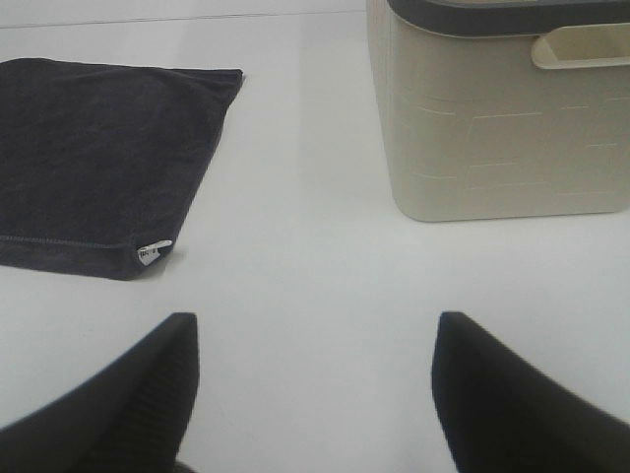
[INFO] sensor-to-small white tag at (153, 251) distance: 43.4 centimeters
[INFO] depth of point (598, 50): 34.4 centimeters
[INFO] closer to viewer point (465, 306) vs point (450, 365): point (450, 365)
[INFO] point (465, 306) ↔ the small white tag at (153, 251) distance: 26.8 centimeters
